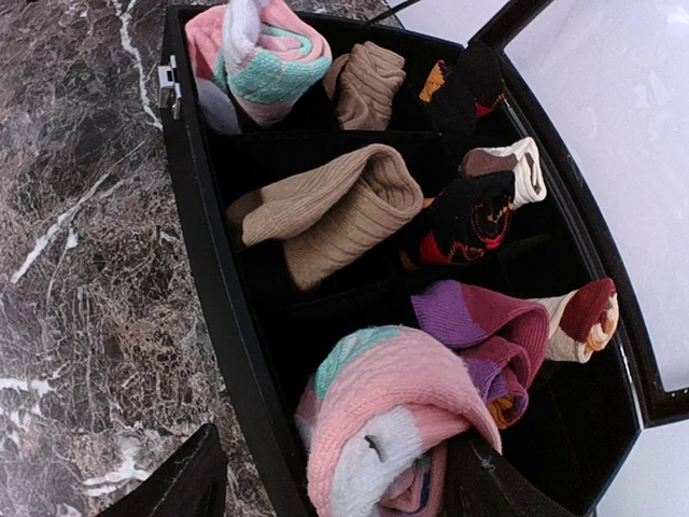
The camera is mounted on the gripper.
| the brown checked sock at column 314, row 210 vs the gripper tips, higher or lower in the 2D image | higher |
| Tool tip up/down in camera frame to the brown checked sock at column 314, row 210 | up |
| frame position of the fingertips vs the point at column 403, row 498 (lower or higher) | higher |
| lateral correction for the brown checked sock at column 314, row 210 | 0.008 metres to the left |
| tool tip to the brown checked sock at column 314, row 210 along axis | 0.067 metres |
